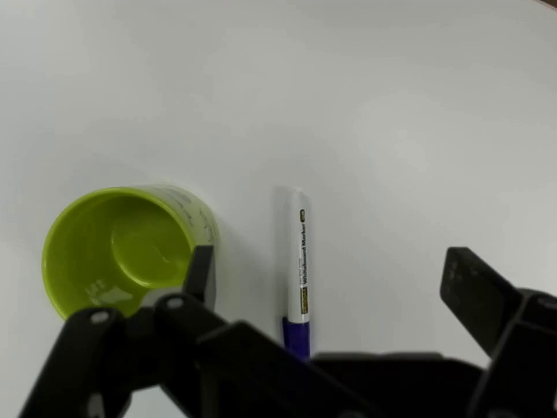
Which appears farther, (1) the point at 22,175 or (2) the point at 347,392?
(1) the point at 22,175

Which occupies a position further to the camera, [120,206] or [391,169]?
[391,169]

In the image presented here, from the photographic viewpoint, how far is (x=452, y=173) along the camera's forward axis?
315 millimetres

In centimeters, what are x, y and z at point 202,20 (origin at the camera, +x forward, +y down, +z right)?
(30.3, -13.5, -5.5)

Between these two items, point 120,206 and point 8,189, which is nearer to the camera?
point 120,206

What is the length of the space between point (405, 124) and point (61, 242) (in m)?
0.24

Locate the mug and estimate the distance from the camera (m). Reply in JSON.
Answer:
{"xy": [110, 244], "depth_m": 0.291}

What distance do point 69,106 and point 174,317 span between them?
0.26 m

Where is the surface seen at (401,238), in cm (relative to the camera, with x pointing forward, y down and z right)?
(31.8, 2.2, 8.9)

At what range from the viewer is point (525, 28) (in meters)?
0.31

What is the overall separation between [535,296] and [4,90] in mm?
347

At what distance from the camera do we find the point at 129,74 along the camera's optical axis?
0.999 ft

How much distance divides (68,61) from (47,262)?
164 millimetres

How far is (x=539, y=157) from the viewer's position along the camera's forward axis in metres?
0.32

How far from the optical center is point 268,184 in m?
0.31

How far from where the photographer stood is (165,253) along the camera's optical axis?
0.979 ft

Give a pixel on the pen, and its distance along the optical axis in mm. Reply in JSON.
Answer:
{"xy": [297, 260], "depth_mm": 305}

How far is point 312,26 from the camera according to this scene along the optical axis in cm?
30.5

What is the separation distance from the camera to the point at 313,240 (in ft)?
1.04
